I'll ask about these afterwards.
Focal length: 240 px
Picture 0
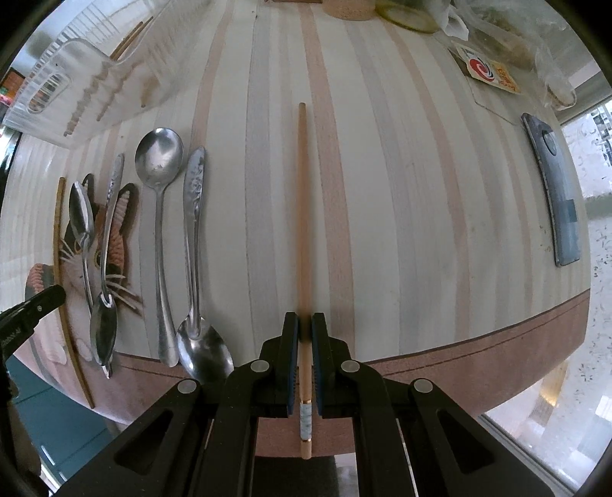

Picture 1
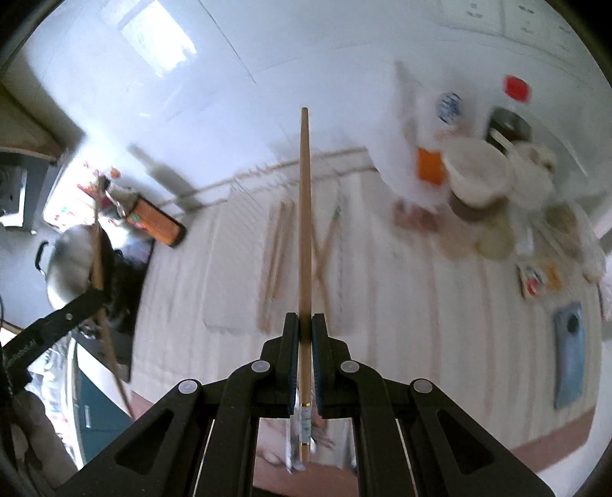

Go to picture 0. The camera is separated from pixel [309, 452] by 119 mm.
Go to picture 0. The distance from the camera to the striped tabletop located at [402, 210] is 131 mm.
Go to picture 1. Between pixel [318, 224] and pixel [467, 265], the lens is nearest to pixel [467, 265].
